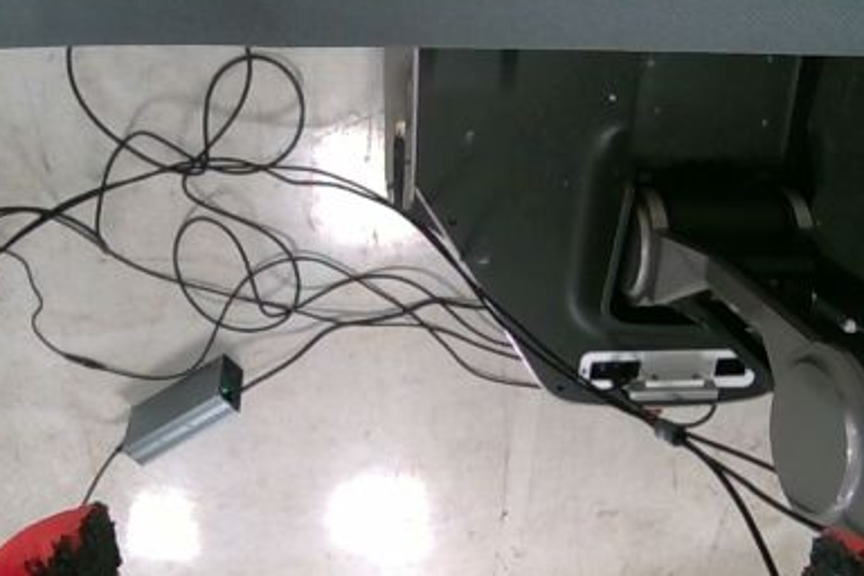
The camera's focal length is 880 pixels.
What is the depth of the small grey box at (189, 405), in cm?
144.3
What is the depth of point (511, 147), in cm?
88.9
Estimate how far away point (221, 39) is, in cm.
20.7
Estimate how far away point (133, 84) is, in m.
1.138
